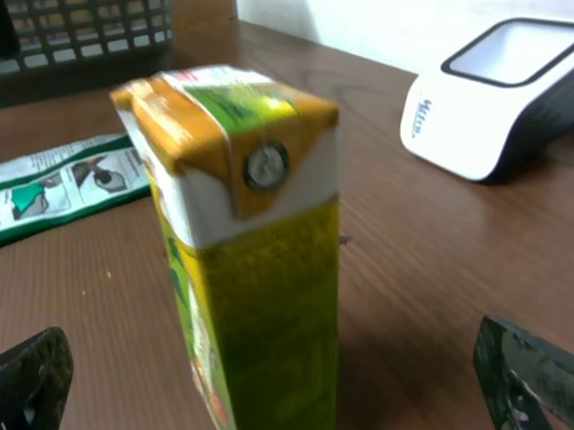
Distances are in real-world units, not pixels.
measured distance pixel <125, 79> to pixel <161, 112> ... 22.4 inches.
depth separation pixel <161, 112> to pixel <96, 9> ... 16.7 inches.
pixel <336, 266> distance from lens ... 4.2 inches.
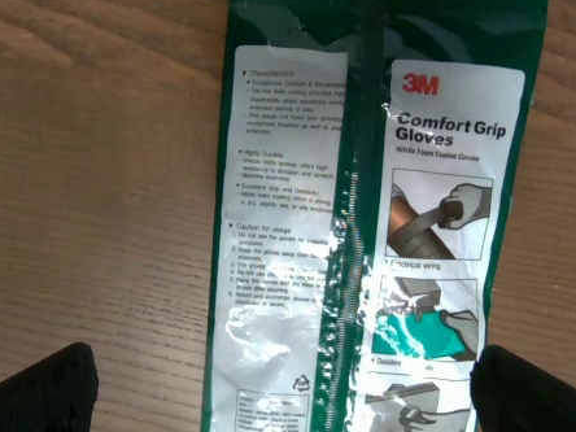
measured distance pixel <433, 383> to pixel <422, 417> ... 0.7 inches.
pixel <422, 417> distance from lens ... 7.8 inches.
